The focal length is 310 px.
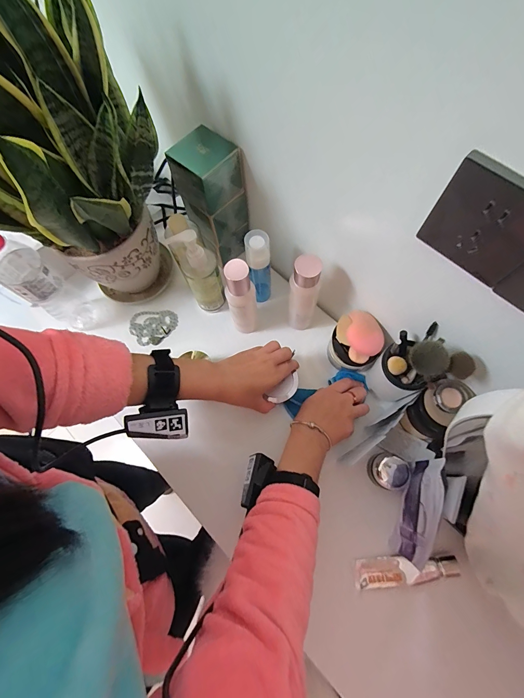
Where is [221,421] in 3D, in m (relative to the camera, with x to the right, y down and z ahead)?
(-0.068, 0.121, 0.522)

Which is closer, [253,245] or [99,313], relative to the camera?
[253,245]

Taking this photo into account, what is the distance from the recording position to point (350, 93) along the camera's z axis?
0.557 metres

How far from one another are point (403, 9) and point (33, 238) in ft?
2.081

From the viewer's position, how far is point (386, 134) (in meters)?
0.664

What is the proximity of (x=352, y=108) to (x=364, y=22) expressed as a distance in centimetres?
13.9

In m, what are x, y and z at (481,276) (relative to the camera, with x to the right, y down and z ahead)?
(0.201, -0.067, 0.289)

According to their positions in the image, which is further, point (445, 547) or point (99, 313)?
point (99, 313)

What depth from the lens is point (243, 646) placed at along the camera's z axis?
0.799 feet

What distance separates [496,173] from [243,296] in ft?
1.004

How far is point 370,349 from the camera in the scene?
17.93 inches

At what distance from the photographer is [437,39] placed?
521 mm

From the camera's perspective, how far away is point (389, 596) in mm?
424

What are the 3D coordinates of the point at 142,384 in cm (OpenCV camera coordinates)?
(-13.4, 3.9, 35.2)

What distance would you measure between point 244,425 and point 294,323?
0.637ft

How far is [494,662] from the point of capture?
40.5cm

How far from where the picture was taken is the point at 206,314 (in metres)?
0.586

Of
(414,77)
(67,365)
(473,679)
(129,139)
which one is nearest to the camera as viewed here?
(67,365)

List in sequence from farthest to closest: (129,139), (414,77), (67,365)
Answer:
(414,77) → (129,139) → (67,365)

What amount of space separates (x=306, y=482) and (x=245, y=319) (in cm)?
26.5

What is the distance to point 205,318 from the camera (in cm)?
58.5

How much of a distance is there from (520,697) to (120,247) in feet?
2.586

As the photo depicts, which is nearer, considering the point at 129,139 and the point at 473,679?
the point at 129,139
